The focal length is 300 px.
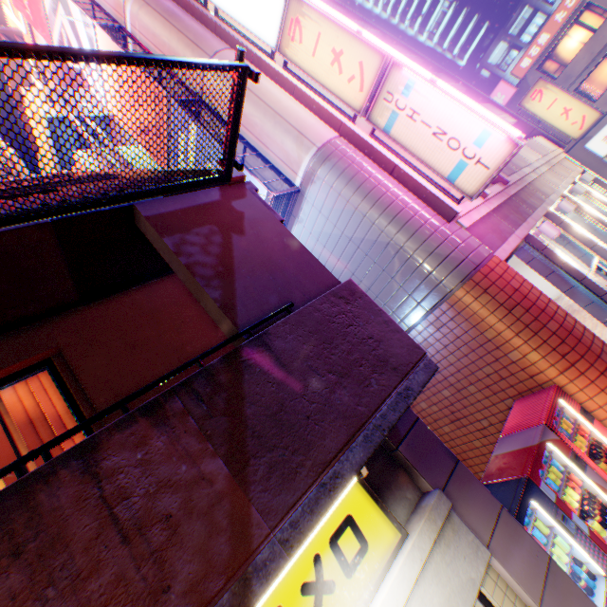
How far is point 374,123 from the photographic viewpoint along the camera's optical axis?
25.1 feet

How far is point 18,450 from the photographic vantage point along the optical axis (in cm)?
305

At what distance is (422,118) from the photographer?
6871mm

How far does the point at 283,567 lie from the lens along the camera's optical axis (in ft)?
5.42

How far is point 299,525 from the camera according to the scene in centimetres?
179

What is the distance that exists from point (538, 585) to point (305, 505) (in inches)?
112

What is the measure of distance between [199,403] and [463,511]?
9.61ft

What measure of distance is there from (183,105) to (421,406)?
1104 centimetres

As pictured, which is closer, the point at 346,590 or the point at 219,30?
the point at 346,590

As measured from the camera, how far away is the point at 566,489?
448cm

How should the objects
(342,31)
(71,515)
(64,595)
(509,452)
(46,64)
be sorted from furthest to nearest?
(46,64)
(342,31)
(509,452)
(71,515)
(64,595)

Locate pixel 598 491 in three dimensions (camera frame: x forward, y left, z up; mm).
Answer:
(4539, -4418, -2816)

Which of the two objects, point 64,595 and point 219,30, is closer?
point 64,595

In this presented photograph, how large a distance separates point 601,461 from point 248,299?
6451mm

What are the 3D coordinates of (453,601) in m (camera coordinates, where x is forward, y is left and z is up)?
(2.56, -1.27, -2.52)

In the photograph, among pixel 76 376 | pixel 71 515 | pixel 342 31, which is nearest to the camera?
pixel 71 515

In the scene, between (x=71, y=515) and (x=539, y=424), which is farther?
(x=539, y=424)

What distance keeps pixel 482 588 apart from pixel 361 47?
9692mm

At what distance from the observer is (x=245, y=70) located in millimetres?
2738

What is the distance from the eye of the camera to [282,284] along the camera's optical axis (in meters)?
3.01

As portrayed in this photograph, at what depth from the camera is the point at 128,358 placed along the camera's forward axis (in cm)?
329

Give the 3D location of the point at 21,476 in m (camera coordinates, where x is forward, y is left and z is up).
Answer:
(1.55, 1.44, -0.88)

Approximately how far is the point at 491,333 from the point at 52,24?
62.5 ft
